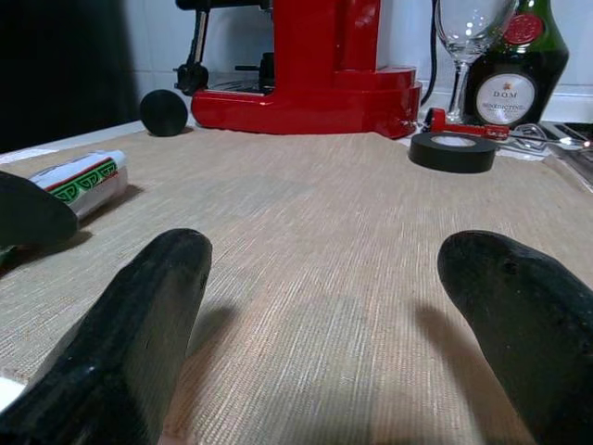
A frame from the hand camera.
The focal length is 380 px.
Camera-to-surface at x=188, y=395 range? about 9.8 centimetres
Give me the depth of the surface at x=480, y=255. about 8.6 centimetres
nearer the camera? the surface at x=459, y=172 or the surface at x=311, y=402 the surface at x=311, y=402
